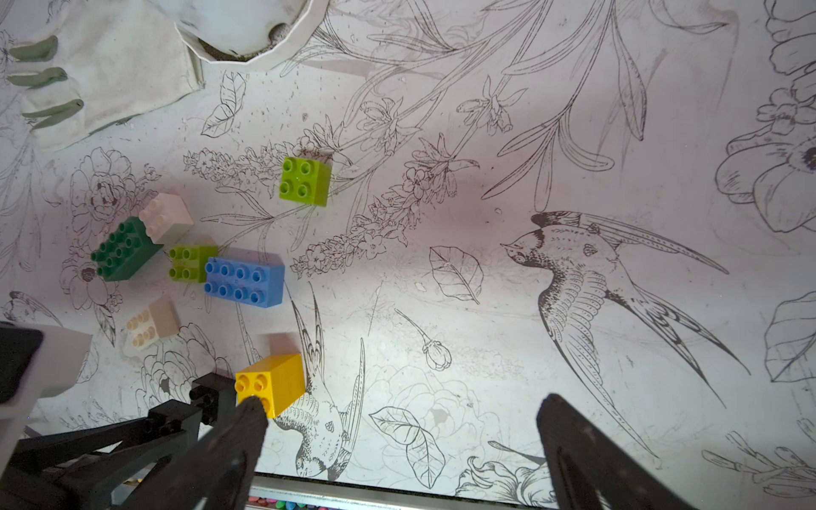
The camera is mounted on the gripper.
Q1. closer to camera: the dark green brick at (124,249) or the long blue brick at (243,278)?
[A] the dark green brick
[B] the long blue brick
A1. [B]

Q2. Length of the dark green brick at (124,249)?
[A] 3.7 centimeters
[B] 6.4 centimeters
[C] 2.2 centimeters
A2. [B]

Q3. camera to the lime brick at (190,262) distance pls
[A] 25.3 centimeters
[B] 7.8 centimeters
[C] 14.0 centimeters
A3. [A]

Q4. What's the z-distance of the yellow brick at (270,381) from the camera?
[A] 76.8 centimeters
[B] 40.1 centimeters
[C] 21.0 centimeters
A4. [C]

